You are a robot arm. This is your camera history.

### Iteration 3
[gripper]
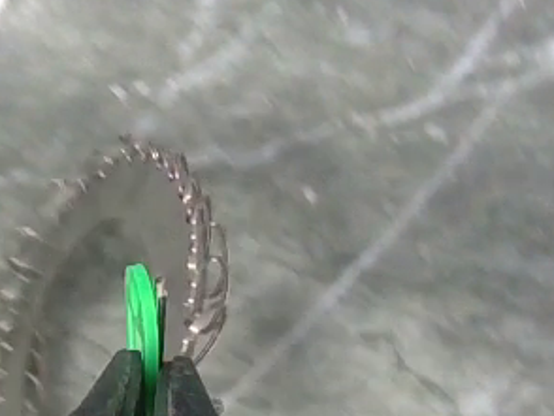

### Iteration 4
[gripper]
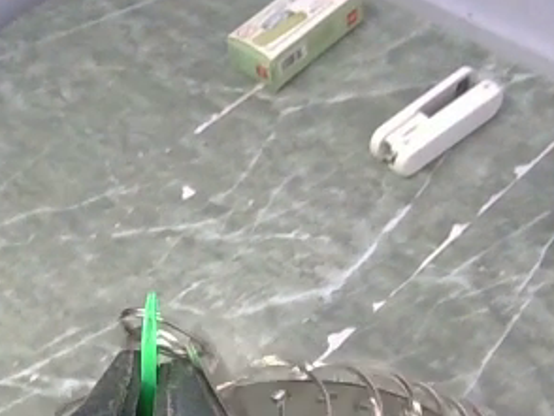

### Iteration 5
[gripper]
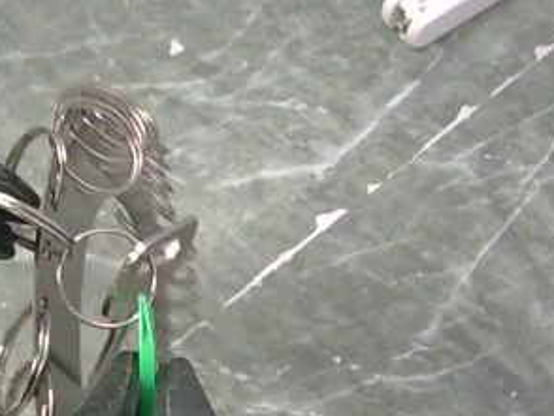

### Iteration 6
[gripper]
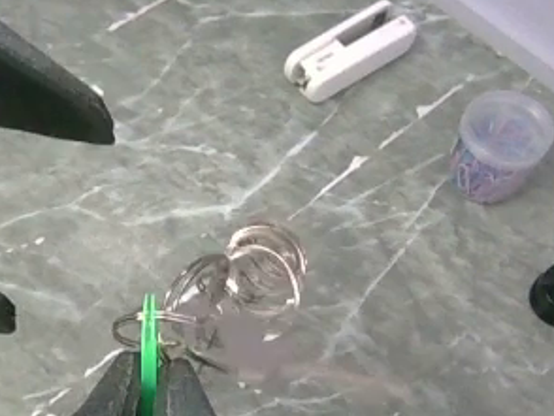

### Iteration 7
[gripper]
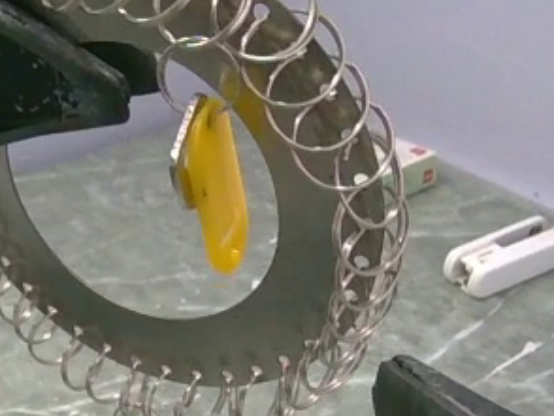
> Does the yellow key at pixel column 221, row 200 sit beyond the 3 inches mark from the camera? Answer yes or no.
Yes.
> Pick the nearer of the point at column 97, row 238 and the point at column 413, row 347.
The point at column 413, row 347.
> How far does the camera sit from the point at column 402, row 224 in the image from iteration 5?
18.7 inches.
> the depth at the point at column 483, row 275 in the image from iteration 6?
20.6 inches.
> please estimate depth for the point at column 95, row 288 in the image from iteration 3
12.0 inches.
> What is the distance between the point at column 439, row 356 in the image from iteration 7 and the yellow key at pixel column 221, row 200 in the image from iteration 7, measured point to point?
15.3 inches.
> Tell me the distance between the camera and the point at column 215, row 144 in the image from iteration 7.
6.6 inches.
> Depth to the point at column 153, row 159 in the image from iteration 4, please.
24.6 inches.
